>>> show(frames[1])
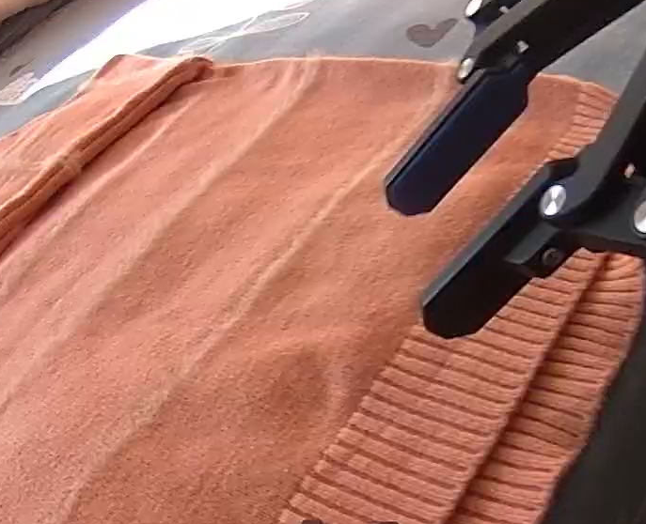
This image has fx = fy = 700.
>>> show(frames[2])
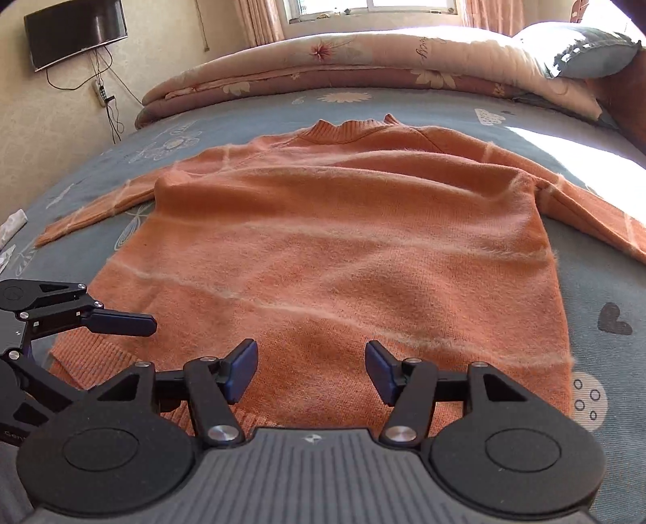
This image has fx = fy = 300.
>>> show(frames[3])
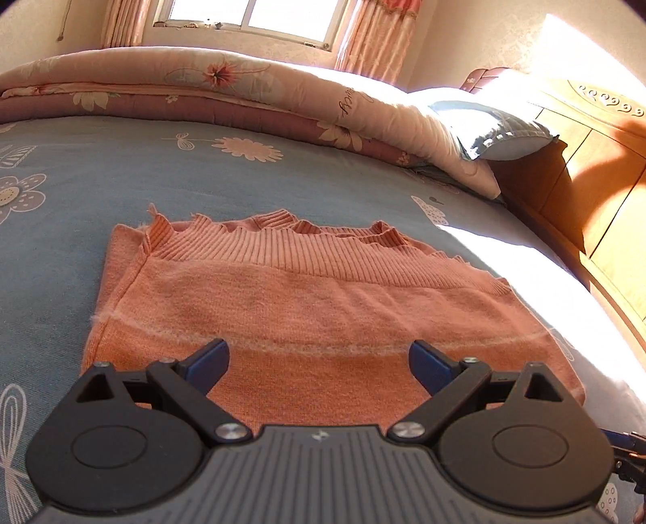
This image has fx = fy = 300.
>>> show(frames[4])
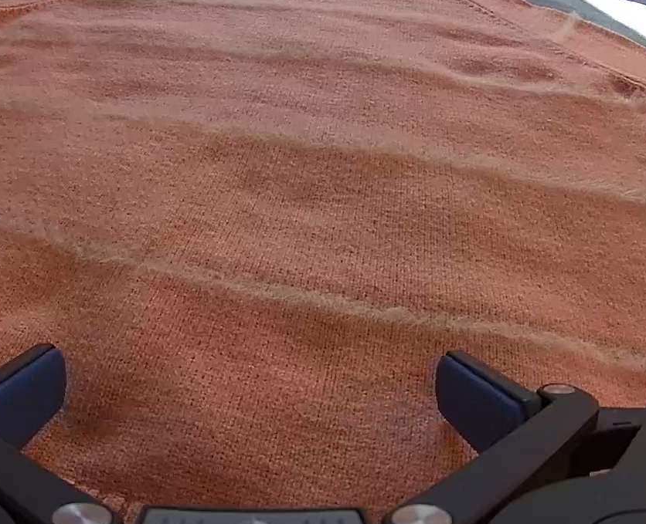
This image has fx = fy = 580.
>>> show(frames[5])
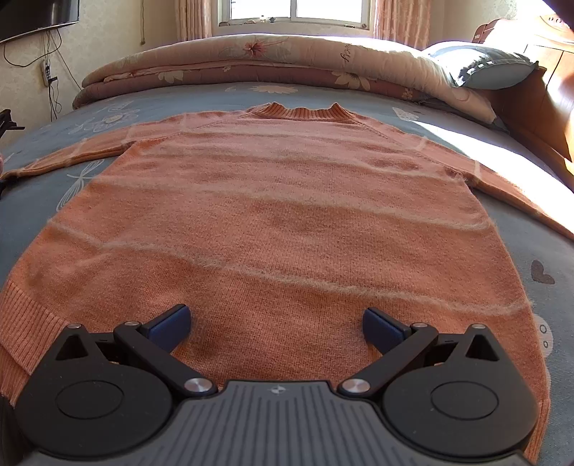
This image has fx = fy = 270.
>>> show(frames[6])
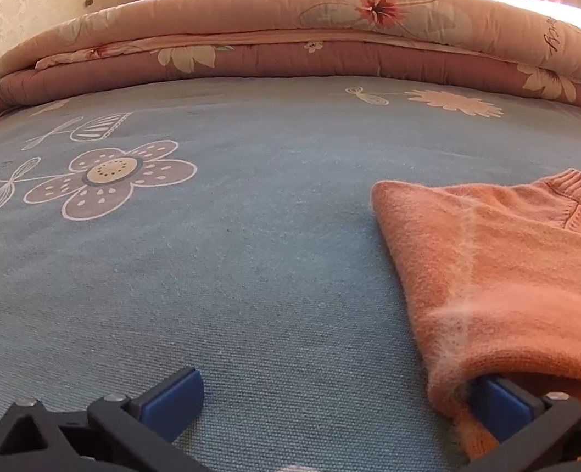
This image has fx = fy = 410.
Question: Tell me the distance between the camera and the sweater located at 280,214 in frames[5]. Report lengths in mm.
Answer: 223mm.

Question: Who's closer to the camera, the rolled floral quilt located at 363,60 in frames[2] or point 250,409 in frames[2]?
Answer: Point 250,409 in frames[2].

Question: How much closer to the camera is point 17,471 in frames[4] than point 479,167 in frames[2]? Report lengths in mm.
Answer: 206mm.

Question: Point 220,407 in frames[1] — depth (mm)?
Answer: 264mm.

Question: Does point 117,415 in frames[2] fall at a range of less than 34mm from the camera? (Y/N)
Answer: N.

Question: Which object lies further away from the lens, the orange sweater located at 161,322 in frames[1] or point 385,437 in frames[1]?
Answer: The orange sweater located at 161,322 in frames[1].

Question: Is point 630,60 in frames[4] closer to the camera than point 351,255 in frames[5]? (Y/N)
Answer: N.

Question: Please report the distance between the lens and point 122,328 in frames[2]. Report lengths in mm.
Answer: 187mm.

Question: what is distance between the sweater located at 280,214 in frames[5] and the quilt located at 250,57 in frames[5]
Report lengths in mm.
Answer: 894mm.

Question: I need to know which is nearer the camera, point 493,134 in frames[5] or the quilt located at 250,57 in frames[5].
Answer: Point 493,134 in frames[5].

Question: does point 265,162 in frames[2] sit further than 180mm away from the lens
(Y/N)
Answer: Y.

